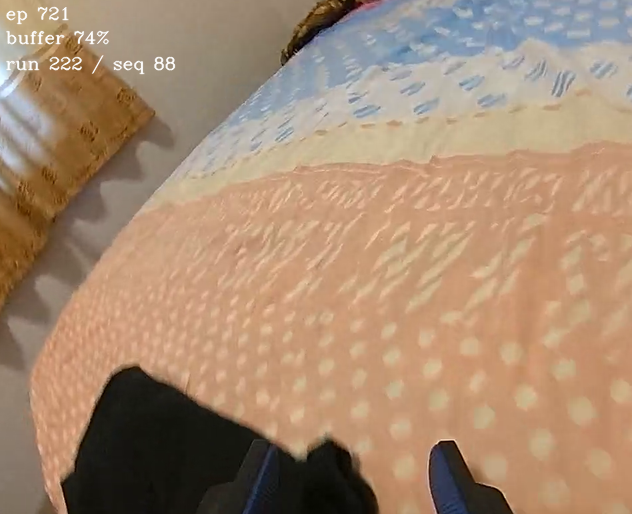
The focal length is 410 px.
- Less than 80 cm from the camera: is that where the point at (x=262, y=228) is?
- Yep
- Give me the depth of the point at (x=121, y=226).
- The range from the camera to the point at (x=121, y=226) is 155.6 cm.
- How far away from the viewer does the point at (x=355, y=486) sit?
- From where the picture was taken, the point at (x=355, y=486) is about 15.0 cm away.
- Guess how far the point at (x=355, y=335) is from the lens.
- From the lens, the point at (x=355, y=335) is about 22.3 cm away.
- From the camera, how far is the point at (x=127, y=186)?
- In camera coordinates, the point at (x=127, y=186) has a depth of 155.7 cm.
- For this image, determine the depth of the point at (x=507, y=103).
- In this image, the depth of the point at (x=507, y=103) is roughly 30.8 cm.
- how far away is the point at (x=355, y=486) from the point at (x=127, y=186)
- The straight-line distance between the point at (x=127, y=186) and the point at (x=355, y=486) is 166.7 cm.
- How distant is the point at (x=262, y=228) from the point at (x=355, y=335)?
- The point at (x=262, y=228) lies at a distance from the point at (x=355, y=335) of about 19.4 cm.
